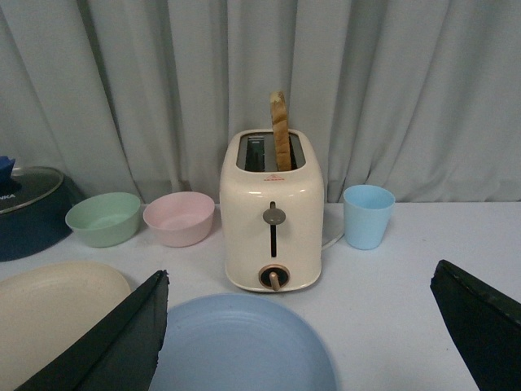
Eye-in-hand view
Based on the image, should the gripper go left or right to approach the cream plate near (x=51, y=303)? Left
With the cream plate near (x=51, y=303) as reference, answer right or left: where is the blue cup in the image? Right
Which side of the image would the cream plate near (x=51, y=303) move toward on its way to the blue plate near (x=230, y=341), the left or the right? Right
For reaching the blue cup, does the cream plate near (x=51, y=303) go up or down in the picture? Up
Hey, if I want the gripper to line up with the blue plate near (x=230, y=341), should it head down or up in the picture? Down
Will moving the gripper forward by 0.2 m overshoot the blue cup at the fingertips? Nope
